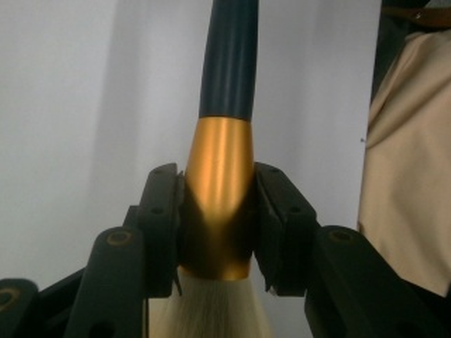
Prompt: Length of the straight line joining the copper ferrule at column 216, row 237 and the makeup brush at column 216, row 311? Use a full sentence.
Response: A string stretched from the copper ferrule at column 216, row 237 to the makeup brush at column 216, row 311 would measure 1.9 centimeters.

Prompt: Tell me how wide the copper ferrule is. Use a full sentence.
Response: To grasp the copper ferrule, the gripper must open about 1.7 centimeters.

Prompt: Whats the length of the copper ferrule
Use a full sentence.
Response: Based on the photo, the length of the copper ferrule is estimated at 4.3 centimeters.

